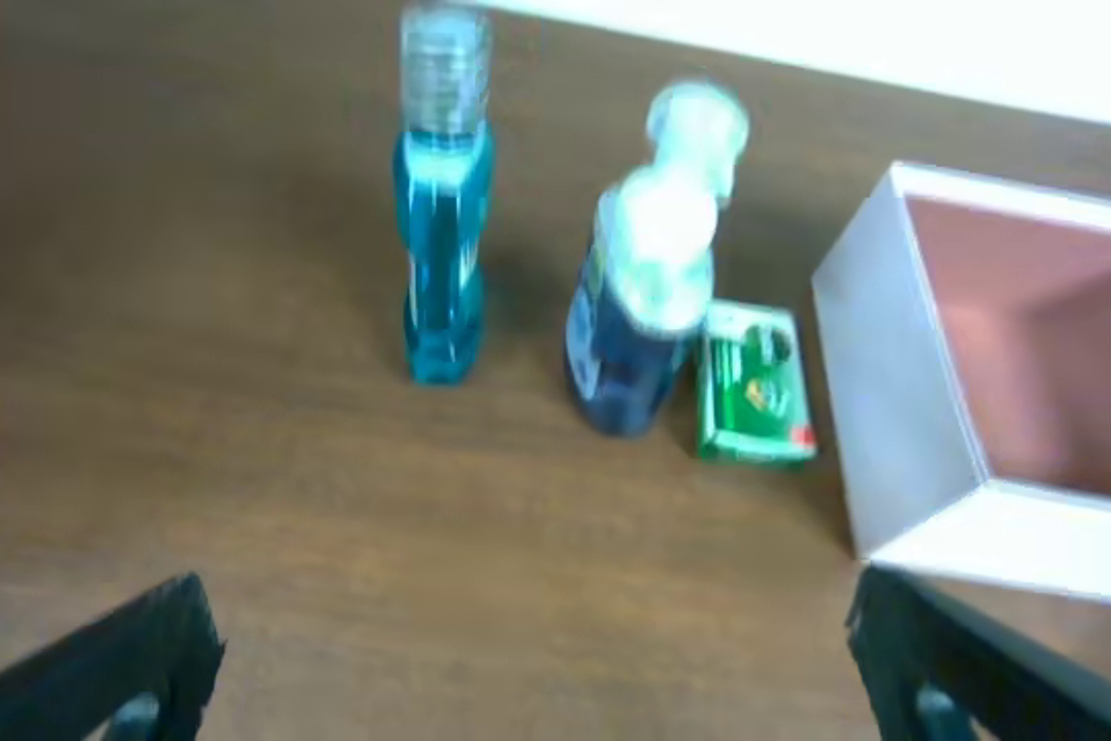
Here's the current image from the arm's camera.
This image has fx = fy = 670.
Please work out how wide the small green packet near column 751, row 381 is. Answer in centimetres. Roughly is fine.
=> Around 6 centimetres, I'd say.
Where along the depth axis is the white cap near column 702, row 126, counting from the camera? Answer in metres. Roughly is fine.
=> The white cap near column 702, row 126 sits about 0.24 metres away.
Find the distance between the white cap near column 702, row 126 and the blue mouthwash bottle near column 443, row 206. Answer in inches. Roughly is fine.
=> Somewhere around 4 inches.
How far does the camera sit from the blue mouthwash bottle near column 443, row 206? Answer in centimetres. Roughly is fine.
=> Depth: 25 centimetres.
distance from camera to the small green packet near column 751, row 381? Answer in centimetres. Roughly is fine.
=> Looks like 34 centimetres.
